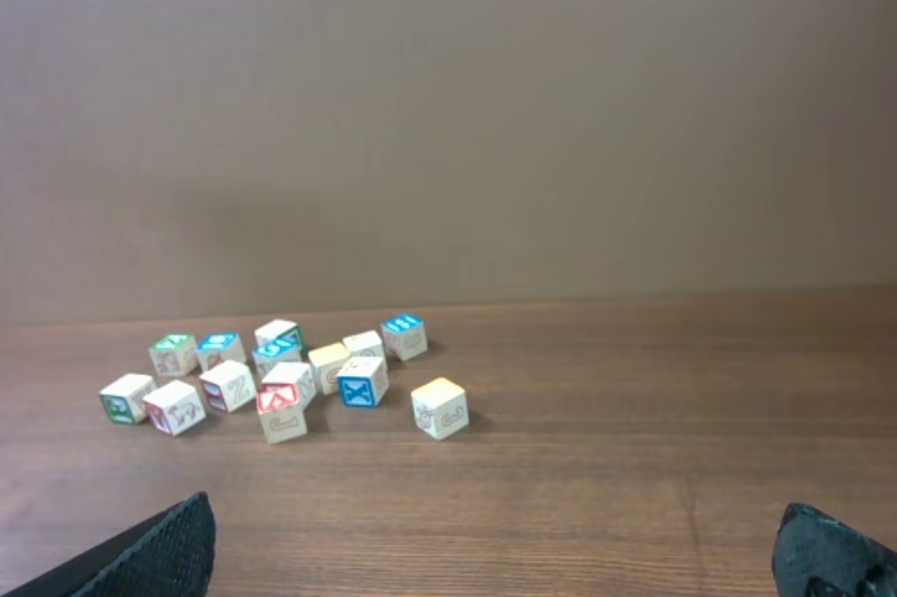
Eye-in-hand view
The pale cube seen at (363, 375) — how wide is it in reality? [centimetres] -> 3.9
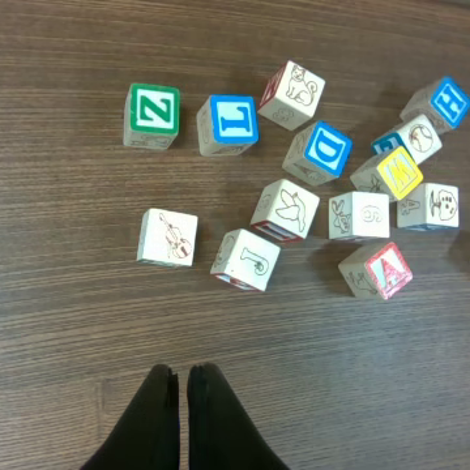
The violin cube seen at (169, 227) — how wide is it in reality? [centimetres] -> 3.2
